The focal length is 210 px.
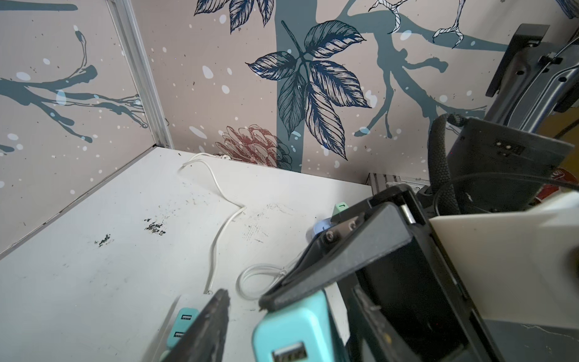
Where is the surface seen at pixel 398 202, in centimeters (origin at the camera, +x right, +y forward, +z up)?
(6.7, 12.9, -1.2)

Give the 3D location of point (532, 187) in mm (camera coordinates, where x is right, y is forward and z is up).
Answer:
(158, 137, -4)

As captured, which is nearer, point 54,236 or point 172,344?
point 172,344

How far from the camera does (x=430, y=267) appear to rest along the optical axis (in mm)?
107

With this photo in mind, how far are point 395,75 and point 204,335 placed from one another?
568 mm

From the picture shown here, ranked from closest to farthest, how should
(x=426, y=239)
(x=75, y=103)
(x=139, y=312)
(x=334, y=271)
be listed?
(x=334, y=271)
(x=426, y=239)
(x=139, y=312)
(x=75, y=103)

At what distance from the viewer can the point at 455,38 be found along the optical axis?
42.4 cm

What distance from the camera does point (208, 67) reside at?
565mm

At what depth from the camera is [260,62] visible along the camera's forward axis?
52.4 cm

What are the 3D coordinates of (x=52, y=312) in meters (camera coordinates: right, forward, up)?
(-0.368, 0.323, -0.191)

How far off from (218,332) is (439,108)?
0.616 metres

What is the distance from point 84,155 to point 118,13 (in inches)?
13.89

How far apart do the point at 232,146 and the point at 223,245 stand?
0.368 m

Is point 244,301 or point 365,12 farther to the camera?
point 365,12

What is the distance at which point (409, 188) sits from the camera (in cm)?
13.0

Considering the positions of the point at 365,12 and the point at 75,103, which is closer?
the point at 365,12

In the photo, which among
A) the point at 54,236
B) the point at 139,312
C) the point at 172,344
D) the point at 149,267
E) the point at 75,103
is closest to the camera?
the point at 172,344

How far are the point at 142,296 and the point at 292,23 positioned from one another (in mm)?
579

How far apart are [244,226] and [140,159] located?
16.72 inches

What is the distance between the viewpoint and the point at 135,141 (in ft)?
2.172

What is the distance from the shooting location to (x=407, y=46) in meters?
0.447

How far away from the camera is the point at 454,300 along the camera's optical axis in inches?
4.06

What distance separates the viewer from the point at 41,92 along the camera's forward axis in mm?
432
